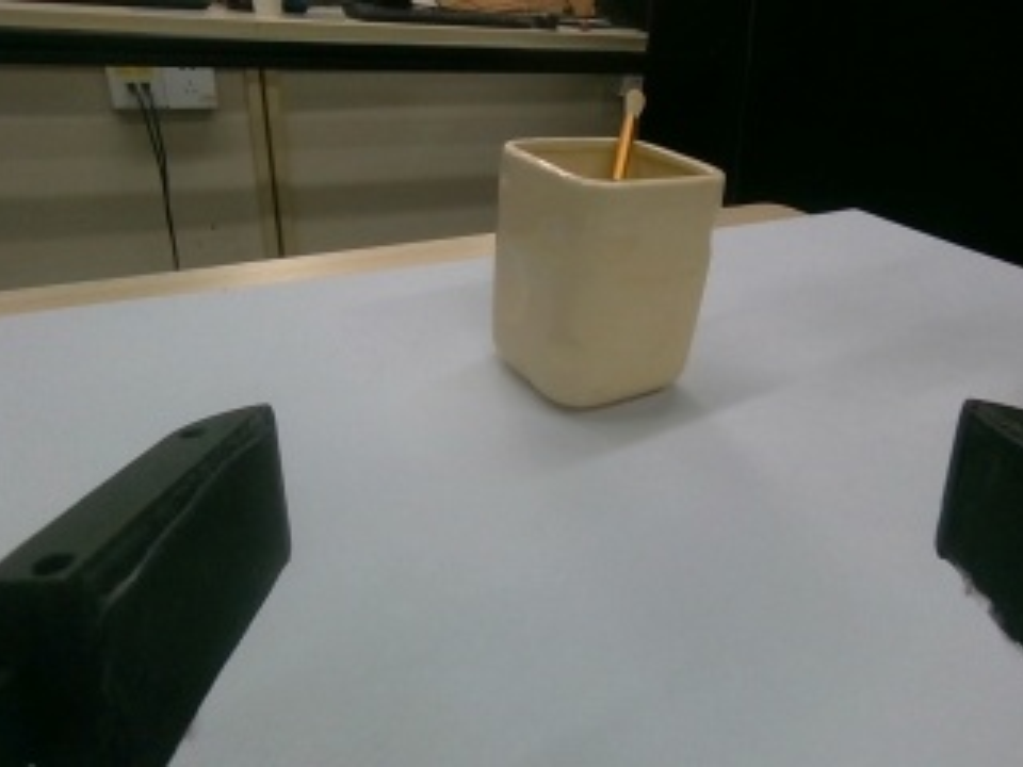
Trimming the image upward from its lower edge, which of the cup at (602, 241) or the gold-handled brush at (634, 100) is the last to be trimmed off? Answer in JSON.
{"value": "the gold-handled brush"}
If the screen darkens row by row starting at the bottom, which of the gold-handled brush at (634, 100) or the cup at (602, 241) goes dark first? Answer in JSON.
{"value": "the cup"}
